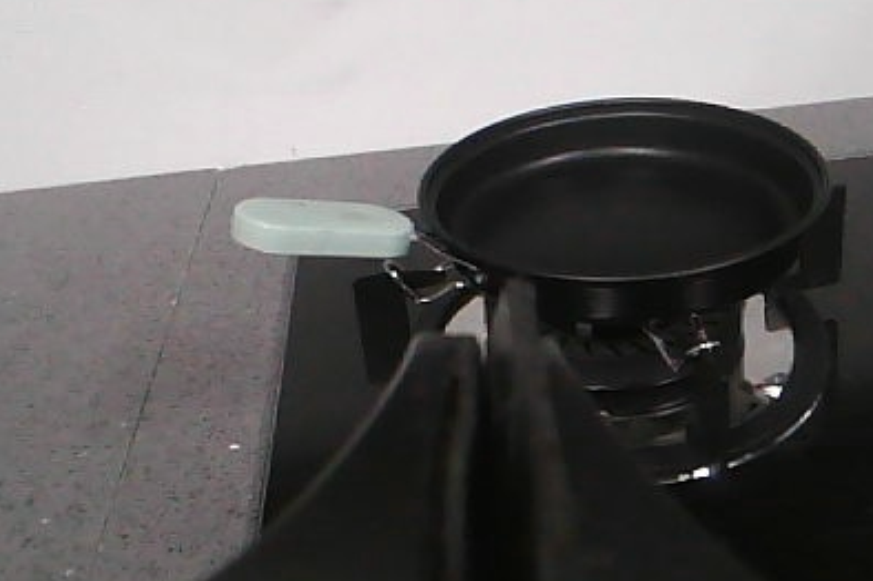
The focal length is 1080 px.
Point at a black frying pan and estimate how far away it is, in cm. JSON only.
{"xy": [639, 209], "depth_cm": 47.3}
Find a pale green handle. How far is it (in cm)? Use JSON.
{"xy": [284, 227], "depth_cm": 35.7}
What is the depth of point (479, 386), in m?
0.12
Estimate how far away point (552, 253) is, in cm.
43.5
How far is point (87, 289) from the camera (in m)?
0.58
